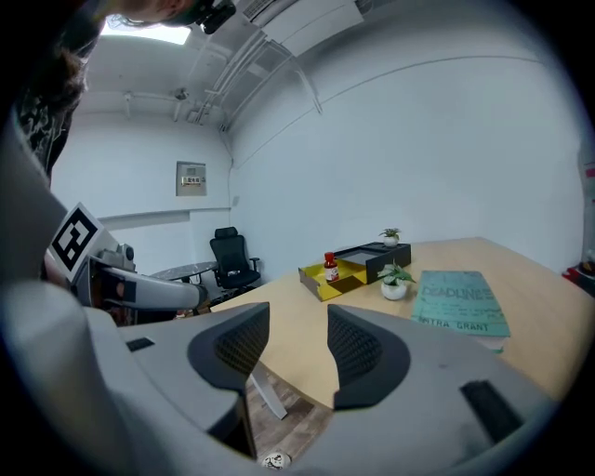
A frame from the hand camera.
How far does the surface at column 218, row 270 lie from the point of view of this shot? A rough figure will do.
About 186 cm
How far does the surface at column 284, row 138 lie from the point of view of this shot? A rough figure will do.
About 143 cm
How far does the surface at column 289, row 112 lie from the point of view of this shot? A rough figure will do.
About 133 cm
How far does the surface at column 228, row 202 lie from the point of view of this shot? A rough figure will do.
About 221 cm
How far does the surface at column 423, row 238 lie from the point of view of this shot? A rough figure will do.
About 77 cm
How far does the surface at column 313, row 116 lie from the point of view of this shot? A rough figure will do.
About 116 cm
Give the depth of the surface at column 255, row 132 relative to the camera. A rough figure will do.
About 175 cm
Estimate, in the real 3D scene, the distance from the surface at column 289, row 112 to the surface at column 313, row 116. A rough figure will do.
About 39 cm
